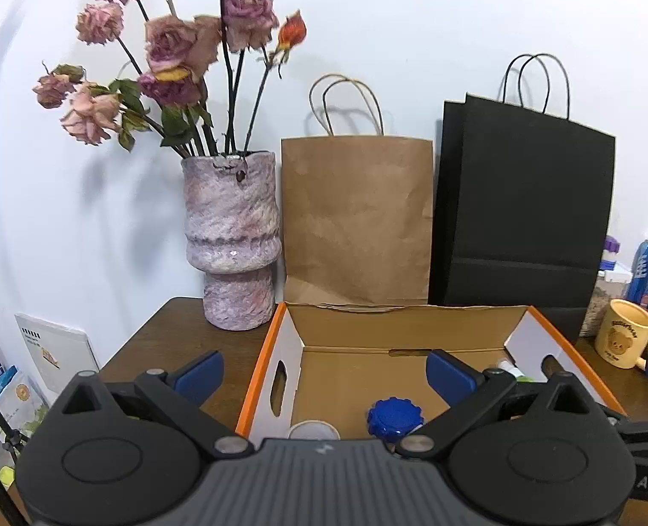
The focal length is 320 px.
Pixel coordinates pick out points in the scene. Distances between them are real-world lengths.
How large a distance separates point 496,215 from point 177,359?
0.44 meters

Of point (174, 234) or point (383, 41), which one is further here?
point (174, 234)

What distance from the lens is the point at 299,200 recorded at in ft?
1.41

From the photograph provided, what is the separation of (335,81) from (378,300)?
12.71 inches

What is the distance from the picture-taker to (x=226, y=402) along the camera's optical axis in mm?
304

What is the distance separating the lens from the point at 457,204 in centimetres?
35.2

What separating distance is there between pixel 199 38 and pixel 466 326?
44.6 cm

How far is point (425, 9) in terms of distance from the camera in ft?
1.15

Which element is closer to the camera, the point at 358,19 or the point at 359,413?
the point at 359,413

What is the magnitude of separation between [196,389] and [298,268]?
0.35 m

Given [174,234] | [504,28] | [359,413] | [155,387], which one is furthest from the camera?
[174,234]

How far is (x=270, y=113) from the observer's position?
43.5 centimetres

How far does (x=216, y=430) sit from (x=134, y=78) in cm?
59.2

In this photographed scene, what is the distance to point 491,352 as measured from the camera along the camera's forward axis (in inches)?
14.96

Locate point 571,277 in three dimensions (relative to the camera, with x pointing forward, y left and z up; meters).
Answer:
(0.351, -0.351, -0.017)

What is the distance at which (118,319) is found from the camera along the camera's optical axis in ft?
1.99

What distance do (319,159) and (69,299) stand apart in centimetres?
70.6

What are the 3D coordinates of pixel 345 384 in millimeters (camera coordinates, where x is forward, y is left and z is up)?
(337, -24, -136)

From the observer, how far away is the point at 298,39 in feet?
0.68

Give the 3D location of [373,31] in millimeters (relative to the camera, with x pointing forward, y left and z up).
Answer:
(374, -72, 344)

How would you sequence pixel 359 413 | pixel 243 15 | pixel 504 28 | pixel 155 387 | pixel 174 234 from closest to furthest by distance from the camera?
pixel 155 387 < pixel 243 15 < pixel 359 413 < pixel 504 28 < pixel 174 234

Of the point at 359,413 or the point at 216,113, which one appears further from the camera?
the point at 216,113

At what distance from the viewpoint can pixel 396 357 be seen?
15.05 inches
